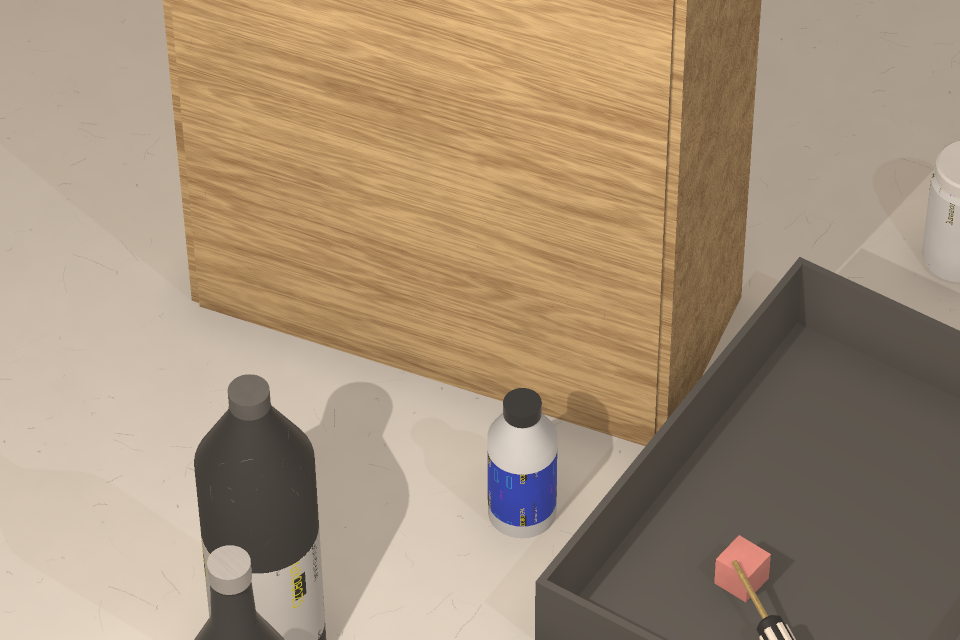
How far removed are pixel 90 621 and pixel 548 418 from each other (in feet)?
1.357

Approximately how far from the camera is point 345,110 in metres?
2.868

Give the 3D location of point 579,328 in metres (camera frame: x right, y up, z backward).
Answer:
(0.079, -0.007, -2.943)

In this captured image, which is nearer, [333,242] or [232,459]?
[232,459]

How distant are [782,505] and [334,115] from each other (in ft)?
1.565

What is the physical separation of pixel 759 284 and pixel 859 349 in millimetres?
111

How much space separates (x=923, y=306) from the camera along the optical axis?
10.219 feet

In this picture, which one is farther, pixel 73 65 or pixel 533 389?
pixel 73 65

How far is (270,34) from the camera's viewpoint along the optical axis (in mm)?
2839

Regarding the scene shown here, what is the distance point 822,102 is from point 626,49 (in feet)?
2.005

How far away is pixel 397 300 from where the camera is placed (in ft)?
9.872

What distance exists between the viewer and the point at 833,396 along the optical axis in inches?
119.91

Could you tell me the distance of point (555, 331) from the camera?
2957 mm

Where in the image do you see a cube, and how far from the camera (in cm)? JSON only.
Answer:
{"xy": [748, 563], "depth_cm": 289.3}

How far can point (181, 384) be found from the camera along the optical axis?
3.063 meters

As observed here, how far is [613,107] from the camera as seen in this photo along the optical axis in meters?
2.745

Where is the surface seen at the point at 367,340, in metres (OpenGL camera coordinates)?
(-0.093, -0.017, -3.062)
